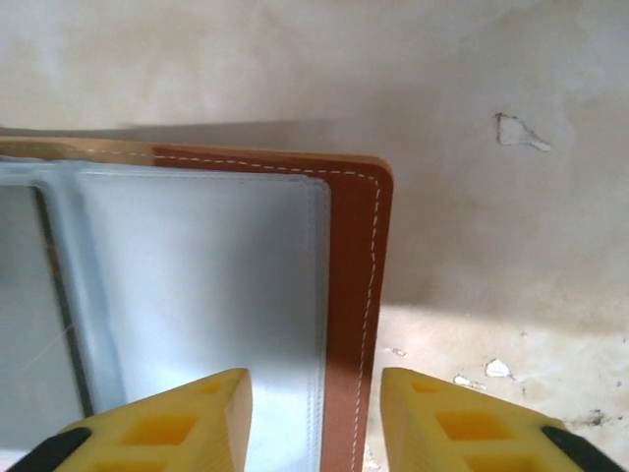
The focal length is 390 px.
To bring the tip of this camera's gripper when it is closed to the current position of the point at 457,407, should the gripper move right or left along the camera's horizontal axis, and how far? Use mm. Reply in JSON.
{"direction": "right", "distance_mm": 26}

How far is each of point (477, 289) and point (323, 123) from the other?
0.06m

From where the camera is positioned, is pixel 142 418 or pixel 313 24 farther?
pixel 313 24

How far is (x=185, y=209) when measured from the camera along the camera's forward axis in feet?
0.31

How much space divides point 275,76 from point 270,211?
0.03m

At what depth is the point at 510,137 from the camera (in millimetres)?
96

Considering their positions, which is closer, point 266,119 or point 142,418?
point 142,418

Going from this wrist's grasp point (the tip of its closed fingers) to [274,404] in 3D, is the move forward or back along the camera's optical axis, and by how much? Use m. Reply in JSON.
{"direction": "forward", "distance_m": 0.020}

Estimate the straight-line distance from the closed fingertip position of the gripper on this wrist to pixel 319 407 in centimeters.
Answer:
2.1

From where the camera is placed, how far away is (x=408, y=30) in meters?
0.09

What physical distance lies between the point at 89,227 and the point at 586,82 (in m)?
0.13

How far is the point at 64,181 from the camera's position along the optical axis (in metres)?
0.09

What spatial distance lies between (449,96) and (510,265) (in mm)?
50

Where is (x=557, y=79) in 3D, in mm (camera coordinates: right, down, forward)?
(58, -39, 91)

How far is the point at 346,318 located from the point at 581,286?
2.77 inches

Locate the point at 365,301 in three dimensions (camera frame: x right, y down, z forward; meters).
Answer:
(0.012, 0.015, 0.095)

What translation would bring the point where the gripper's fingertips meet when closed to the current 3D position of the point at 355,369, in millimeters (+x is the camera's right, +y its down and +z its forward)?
(10, -1, 10)

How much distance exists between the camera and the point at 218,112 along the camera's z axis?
9.6 centimetres

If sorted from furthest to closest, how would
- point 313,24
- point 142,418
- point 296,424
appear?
point 296,424, point 313,24, point 142,418

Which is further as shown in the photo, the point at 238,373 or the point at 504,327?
the point at 504,327

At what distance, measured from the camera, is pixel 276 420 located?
4.56 inches

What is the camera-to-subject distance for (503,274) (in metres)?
0.11

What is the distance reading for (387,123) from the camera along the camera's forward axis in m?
0.10

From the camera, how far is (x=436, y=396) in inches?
2.91

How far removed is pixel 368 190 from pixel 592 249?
0.07 m

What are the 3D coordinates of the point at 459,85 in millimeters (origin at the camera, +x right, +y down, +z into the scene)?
(35, -37, 93)

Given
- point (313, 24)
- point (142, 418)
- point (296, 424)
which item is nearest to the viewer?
point (142, 418)
